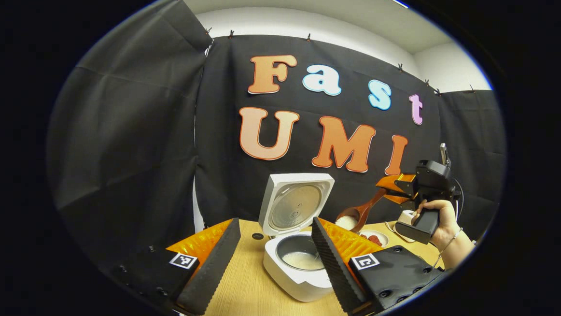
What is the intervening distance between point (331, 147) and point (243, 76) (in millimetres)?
704

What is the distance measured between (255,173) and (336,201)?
525mm

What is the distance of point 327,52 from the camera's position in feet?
2.473

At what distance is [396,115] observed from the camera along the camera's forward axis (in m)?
0.783

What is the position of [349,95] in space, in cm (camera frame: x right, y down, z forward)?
(41.6, -41.7, 78.7)

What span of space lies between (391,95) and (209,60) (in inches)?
49.45

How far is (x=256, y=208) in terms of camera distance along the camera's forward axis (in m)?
0.929

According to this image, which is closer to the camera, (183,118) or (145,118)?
(145,118)

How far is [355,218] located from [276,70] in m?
0.906

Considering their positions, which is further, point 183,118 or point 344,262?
point 183,118

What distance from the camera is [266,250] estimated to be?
0.399 m

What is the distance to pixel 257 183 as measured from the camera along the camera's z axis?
35.28 inches

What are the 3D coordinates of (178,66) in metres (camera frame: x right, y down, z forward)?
(-0.516, -0.535, 0.522)

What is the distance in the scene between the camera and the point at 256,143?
0.850m

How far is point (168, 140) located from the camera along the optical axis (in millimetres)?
604

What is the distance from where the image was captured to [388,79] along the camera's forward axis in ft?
2.477

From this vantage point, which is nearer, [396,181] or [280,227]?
[396,181]

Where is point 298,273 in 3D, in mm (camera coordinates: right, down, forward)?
(53, 359, 310)

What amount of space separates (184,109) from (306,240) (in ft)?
3.000

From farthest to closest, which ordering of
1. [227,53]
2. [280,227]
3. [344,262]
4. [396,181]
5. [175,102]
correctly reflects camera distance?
[227,53] → [175,102] → [280,227] → [396,181] → [344,262]

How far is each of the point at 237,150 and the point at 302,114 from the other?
0.448 m

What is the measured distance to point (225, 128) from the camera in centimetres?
86.7

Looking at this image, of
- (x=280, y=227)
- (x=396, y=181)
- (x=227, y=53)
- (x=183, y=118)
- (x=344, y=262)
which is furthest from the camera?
(x=227, y=53)
